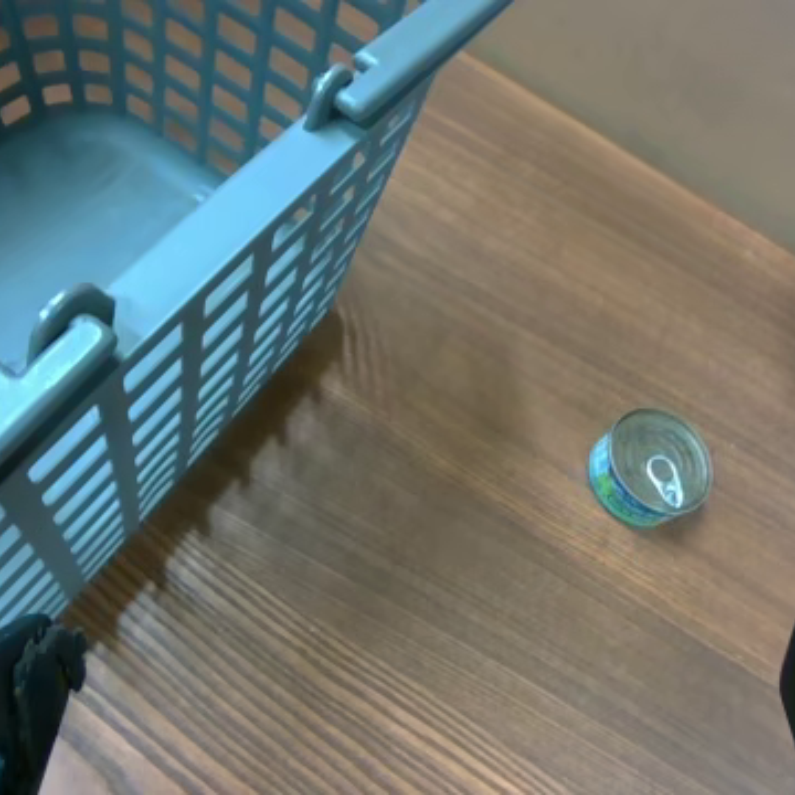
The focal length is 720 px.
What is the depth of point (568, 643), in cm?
43.3
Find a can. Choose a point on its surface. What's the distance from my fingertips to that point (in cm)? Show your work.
Where the fingertips would meet: at (419, 652), depth ≈ 9.5 cm
Can: at (650, 460), depth ≈ 47.1 cm
Forward = object depth − fingertip depth = 47.1 − 9.5 = 37.6 cm
Right of the fingertips ≈ 14.8 cm
Down from the fingertips ≈ 0.6 cm
Total distance = √(forward² + right² + down²) = √(37.6² + 14.8² + 0.6²) = 40.4 cm
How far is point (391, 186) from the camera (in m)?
0.57
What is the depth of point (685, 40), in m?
0.58
